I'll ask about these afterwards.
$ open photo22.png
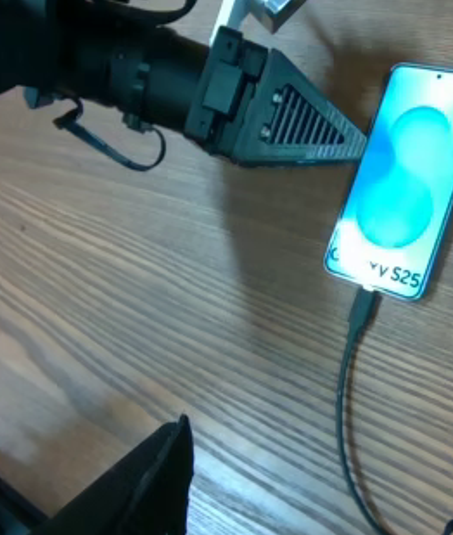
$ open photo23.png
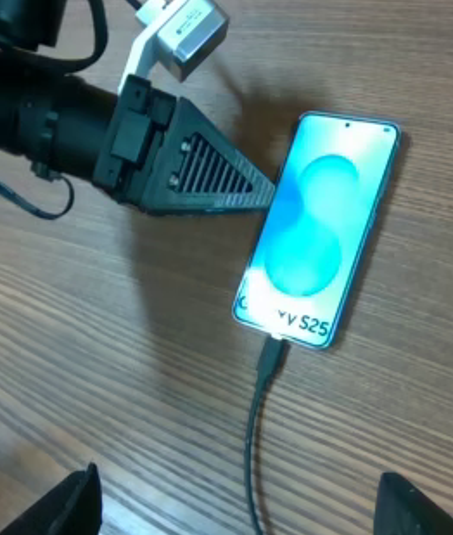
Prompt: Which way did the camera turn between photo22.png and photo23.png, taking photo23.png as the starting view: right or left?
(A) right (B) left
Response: B

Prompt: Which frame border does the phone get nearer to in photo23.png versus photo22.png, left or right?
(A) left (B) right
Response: A

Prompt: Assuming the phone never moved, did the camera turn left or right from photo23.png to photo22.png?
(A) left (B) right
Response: A

